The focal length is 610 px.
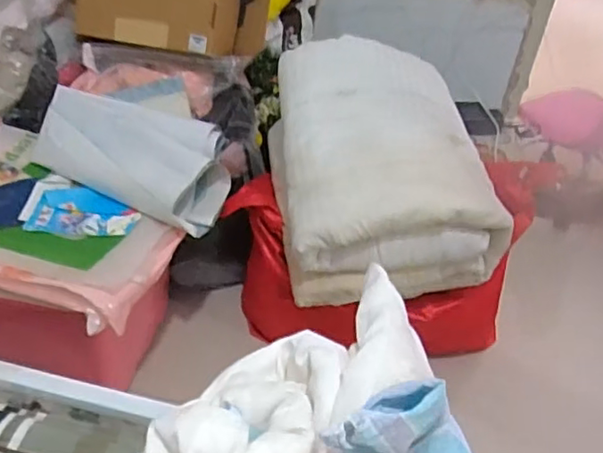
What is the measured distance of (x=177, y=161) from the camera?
3.595 feet

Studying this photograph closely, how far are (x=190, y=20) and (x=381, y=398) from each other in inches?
42.93

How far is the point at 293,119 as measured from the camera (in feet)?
3.850

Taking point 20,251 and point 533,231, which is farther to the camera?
point 533,231

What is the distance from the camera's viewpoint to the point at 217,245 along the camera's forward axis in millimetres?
1467

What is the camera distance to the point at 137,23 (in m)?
1.329

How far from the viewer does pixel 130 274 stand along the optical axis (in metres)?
0.985

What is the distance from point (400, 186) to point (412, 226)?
7.0 cm

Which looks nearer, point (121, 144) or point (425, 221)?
point (425, 221)

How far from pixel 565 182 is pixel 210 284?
136.3cm

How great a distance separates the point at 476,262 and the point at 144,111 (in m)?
0.687

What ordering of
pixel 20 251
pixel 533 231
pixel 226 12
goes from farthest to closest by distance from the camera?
pixel 533 231 → pixel 226 12 → pixel 20 251

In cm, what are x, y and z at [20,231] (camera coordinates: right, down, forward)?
(-48.8, 0.9, 106.1)

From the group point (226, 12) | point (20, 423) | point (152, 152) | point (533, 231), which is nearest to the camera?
point (20, 423)

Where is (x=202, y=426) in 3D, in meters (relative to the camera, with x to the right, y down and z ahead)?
(-0.056, 0.113, 0.346)

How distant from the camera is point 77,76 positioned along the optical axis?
1.389m

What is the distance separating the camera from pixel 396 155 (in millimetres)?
1066

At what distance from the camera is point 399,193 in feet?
3.374

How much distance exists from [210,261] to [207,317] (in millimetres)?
133

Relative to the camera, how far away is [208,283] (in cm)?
148.5

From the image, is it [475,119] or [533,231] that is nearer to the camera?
[475,119]

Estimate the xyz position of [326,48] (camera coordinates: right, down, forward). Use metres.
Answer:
(0.049, -0.345, 1.185)

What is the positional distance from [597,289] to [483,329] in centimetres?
90.8
